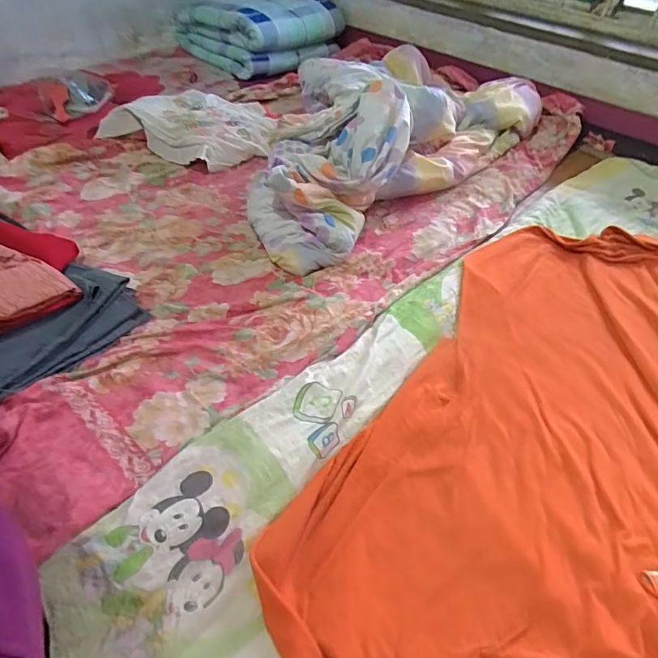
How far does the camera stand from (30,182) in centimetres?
116.9

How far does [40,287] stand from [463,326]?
777 mm

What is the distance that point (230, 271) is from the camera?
3.170 ft

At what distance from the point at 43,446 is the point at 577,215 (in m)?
1.304

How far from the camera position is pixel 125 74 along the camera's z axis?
1854 millimetres

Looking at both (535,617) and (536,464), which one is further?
(536,464)

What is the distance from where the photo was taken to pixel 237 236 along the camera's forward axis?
1.070 metres

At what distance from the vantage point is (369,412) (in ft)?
2.486

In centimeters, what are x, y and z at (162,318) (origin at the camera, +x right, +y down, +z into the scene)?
(-31.2, -1.9, 85.5)

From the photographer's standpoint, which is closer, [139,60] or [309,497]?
[309,497]

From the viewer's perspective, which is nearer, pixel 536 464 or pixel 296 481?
pixel 296 481

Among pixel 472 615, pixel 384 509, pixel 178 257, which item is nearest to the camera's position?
pixel 472 615

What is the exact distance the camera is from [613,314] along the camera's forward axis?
96.1 cm

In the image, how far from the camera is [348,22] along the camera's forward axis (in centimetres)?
191.8

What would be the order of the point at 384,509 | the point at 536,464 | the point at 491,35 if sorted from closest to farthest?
the point at 384,509 < the point at 536,464 < the point at 491,35

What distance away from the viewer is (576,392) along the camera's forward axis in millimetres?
829

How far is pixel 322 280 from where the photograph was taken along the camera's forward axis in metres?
0.958

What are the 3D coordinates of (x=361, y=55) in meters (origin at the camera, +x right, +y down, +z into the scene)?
(0.130, -1.084, 1.810)

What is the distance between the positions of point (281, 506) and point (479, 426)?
350 millimetres

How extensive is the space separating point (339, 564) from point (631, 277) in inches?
36.04

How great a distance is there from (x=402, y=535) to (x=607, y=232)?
0.935 metres

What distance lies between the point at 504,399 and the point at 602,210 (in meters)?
0.777

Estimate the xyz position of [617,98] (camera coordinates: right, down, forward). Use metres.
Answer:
(0.931, -0.745, 1.476)
